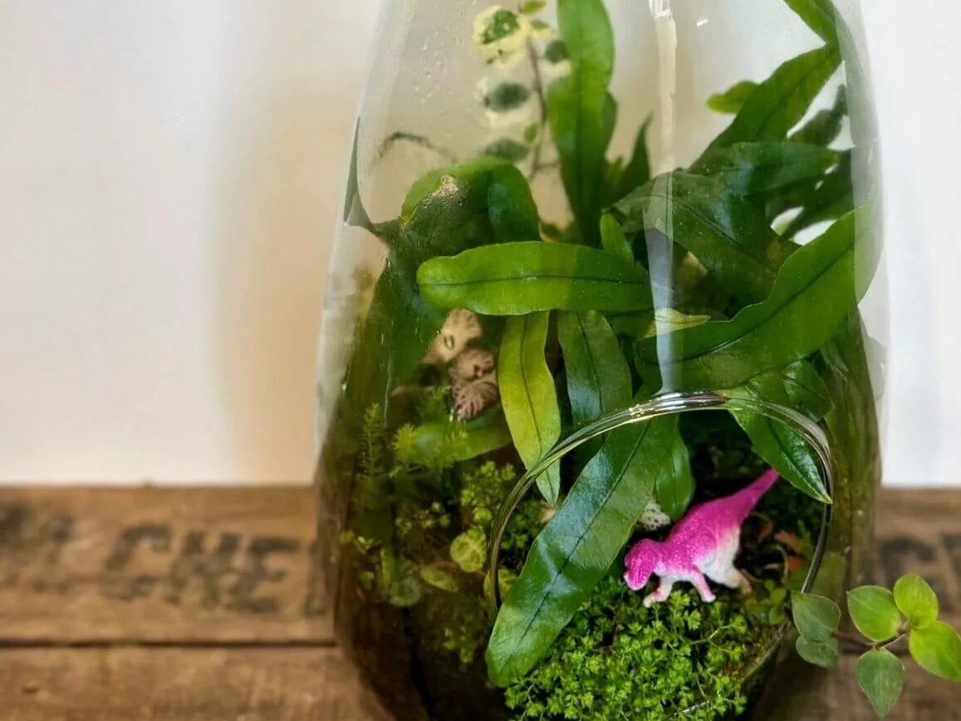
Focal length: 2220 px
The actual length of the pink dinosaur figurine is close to 0.04 metres.
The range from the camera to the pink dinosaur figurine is 0.52 metres.
